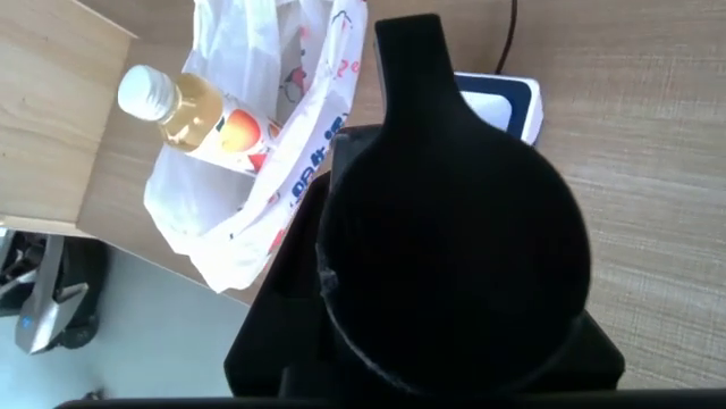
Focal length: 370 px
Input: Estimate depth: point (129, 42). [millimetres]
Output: ~596 millimeters.
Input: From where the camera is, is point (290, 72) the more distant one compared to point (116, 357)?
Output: No.
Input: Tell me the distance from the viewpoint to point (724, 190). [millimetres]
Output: ~247 millimeters.
